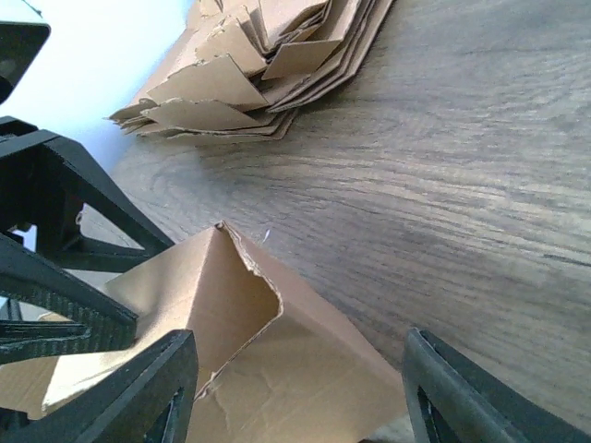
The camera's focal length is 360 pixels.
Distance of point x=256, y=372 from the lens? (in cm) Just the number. 11.7
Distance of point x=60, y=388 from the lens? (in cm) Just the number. 14.1
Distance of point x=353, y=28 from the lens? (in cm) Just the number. 33.2
